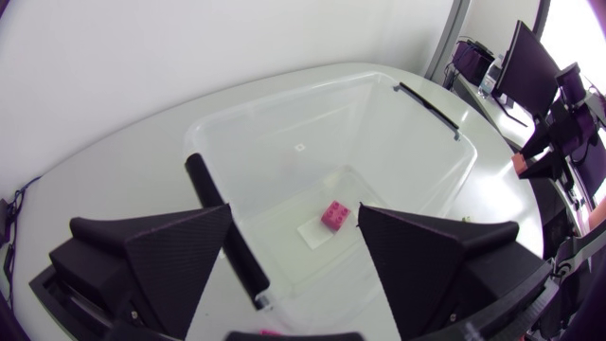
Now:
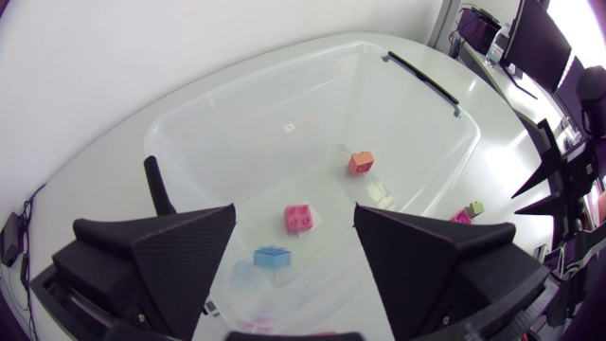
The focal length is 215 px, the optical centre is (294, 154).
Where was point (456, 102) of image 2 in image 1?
[457, 127]
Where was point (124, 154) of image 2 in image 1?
[131, 158]
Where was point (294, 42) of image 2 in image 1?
[301, 67]
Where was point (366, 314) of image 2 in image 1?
[374, 322]
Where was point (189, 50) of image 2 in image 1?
[205, 64]
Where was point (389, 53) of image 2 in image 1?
[400, 84]
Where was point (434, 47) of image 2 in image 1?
[430, 79]
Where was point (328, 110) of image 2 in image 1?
[342, 132]
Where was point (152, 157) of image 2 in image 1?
[197, 155]
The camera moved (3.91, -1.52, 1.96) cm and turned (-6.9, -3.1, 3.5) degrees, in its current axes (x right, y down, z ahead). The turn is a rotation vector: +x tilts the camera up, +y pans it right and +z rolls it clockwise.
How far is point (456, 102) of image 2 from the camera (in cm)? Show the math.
Same point in image 1: (457, 127)
Lens distortion: too large to triangulate
Depth by eye ≈ 17.8 cm
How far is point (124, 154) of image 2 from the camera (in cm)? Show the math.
Same point in image 1: (131, 158)
Lens distortion: too large to triangulate
Depth by eye ≈ 34.5 cm
